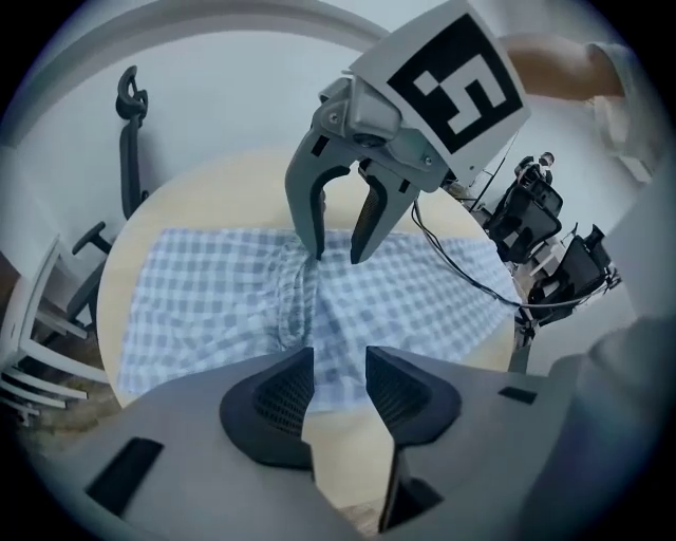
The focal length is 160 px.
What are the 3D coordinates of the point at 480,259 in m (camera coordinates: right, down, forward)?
(0.315, -0.022, 0.294)

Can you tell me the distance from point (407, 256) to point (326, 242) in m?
0.128

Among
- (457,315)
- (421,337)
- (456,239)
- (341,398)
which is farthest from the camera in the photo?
(456,239)

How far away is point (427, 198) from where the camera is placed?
43.9 cm

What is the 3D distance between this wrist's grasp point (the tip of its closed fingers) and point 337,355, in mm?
44

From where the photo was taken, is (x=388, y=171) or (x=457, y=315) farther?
(x=457, y=315)

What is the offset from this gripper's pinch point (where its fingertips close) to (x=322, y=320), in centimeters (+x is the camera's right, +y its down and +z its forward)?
(-2.6, 0.0, 4.9)

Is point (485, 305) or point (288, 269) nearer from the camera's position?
point (288, 269)

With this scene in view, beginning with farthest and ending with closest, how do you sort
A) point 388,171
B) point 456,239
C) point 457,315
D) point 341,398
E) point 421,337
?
point 456,239 → point 457,315 → point 421,337 → point 341,398 → point 388,171

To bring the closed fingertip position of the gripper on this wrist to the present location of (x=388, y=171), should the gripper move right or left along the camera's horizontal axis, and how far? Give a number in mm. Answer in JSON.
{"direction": "right", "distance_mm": 26}

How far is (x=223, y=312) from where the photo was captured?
149 millimetres

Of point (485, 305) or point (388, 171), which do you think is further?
point (485, 305)

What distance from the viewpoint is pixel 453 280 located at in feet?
0.777

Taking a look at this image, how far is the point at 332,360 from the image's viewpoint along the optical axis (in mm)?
138

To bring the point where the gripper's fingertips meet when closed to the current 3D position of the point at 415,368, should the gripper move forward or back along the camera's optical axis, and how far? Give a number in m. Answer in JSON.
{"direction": "back", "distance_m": 0.046}

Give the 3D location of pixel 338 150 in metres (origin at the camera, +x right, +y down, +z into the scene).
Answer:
(-0.001, -0.076, 0.089)

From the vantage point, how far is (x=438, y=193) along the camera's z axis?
19.50 inches

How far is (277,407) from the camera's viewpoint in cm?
5.9

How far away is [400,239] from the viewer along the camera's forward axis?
26.8cm

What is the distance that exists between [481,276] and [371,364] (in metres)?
0.315

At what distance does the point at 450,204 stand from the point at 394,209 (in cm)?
50.2

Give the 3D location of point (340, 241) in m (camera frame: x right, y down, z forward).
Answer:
(0.001, -0.040, 0.230)

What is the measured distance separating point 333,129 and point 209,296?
20.4 cm

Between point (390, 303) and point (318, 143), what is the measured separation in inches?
6.76

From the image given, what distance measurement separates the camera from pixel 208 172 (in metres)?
0.357

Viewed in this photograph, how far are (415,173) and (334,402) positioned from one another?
0.201m

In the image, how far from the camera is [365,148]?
0.285ft
